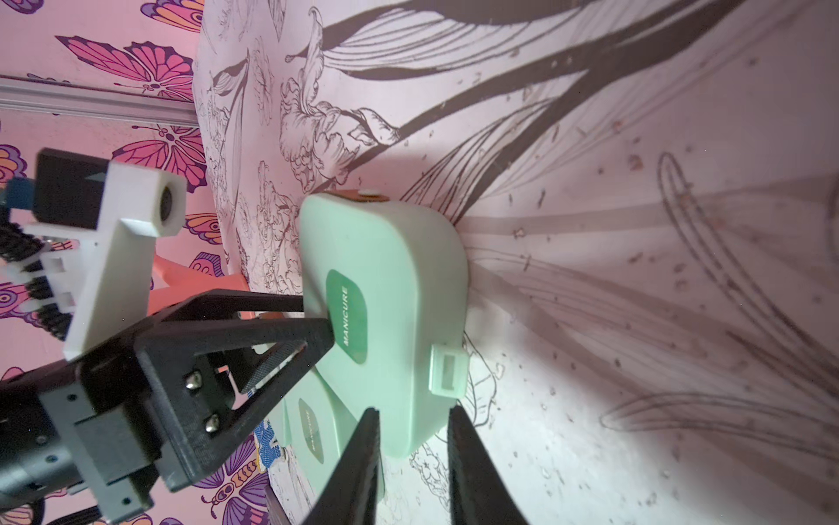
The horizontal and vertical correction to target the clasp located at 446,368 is 12 mm right and 1 mm up.
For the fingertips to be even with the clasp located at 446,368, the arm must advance 21 mm.
